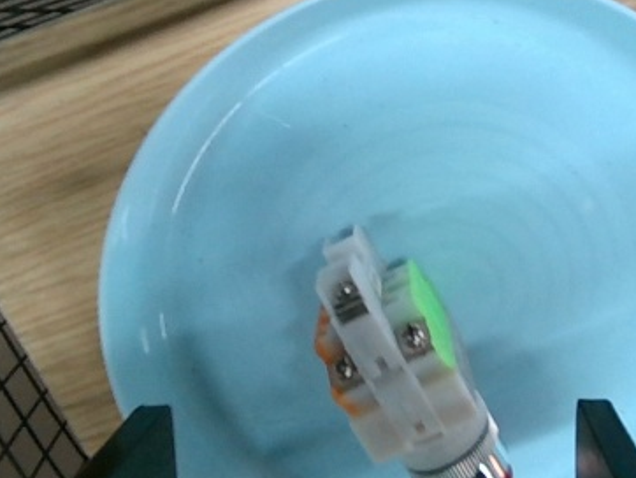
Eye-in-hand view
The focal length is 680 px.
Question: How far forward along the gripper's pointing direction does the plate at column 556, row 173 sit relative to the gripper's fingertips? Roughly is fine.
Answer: 4 centimetres

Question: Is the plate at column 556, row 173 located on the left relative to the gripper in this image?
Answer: no

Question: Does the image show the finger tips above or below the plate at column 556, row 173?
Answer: below

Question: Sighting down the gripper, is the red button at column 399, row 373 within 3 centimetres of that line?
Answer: yes

